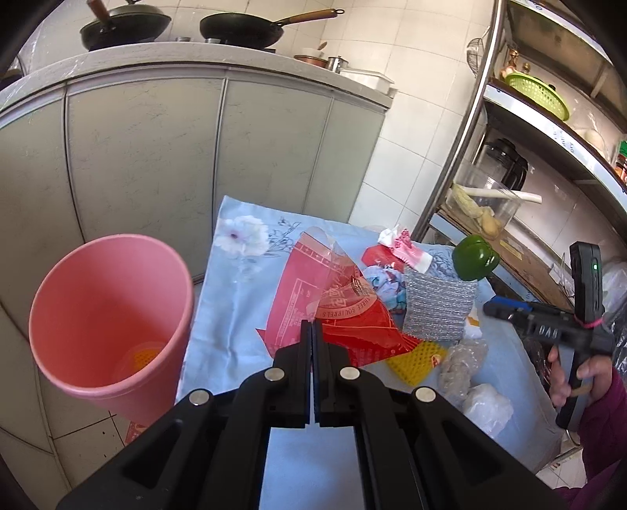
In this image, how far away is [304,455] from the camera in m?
0.15

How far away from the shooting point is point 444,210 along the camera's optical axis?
1.879 ft

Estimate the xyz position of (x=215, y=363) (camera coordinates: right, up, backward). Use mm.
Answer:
(-82, -83, -183)

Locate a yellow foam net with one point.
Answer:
(415, 359)

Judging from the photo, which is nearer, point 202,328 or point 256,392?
point 256,392

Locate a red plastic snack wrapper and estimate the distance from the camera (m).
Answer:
(313, 298), 0.143 m

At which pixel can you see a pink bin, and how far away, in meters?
[106, 314], 0.276 meters

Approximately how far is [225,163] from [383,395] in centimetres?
68.2

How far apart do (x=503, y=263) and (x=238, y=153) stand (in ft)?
2.52

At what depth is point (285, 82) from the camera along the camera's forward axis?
21.34 inches

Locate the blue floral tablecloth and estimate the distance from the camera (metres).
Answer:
(235, 298), 0.245 metres

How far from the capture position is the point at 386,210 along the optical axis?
1.13 metres

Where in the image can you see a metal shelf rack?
[540,125]

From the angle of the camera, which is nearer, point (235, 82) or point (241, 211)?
point (241, 211)

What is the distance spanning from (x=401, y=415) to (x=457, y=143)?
0.63 m

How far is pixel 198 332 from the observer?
0.640ft

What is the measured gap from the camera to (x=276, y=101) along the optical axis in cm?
56.9

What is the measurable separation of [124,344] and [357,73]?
3.944 feet

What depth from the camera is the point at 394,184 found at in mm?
1045

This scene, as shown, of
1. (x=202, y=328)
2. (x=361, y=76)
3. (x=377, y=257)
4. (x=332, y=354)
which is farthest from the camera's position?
(x=361, y=76)

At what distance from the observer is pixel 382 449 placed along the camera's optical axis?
0.148ft

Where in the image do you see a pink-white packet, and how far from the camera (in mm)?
[405,251], 354 mm

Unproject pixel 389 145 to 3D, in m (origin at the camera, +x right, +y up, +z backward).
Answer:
(0.361, 0.561, -0.984)
